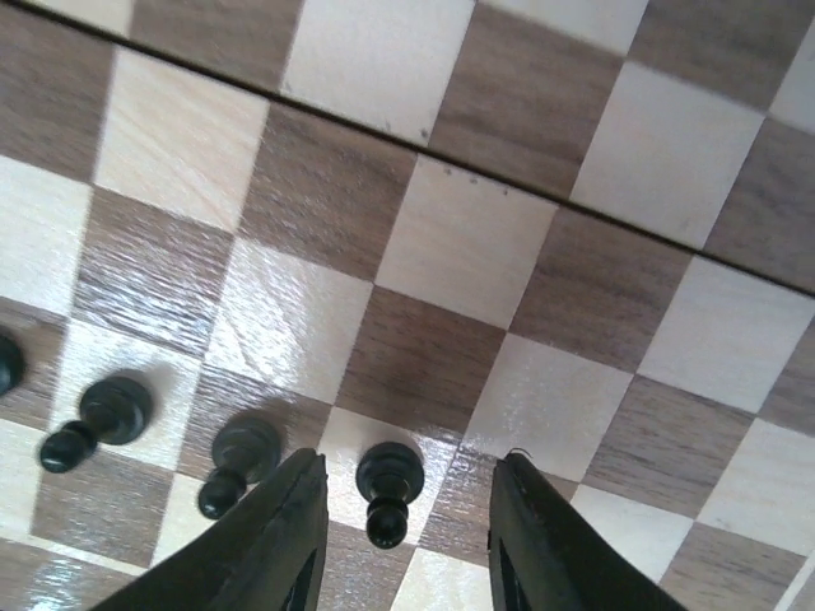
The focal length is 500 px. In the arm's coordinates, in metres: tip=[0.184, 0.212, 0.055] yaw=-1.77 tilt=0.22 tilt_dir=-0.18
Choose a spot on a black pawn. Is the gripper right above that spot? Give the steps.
Black pawn: pixel (389, 471)
Spot straight below the gripper: (414, 432)
Offset right in the picture ≈ -0.006 m
Offset up in the picture ≈ -0.006 m
Picture right, in the arm's axes = (cos(yaw), sin(yaw)) = (cos(-1.77), sin(-1.77)) = (-0.198, -0.980)
Picture up, in the arm's axes = (-sin(yaw), cos(yaw)) = (0.980, -0.198)
Move = offset right · picture right + offset up · picture up = -0.006 · (-0.198, -0.980) + (-0.006) · (0.980, -0.198) = (-0.005, 0.007) m
New position = tip + move = (0.184, 0.212) + (-0.005, 0.007) = (0.179, 0.219) m
Length of the move = √((-0.005)² + 0.007²) = 0.009 m
Lined up (within 0.02 m)? 0.009 < 0.02, so yes
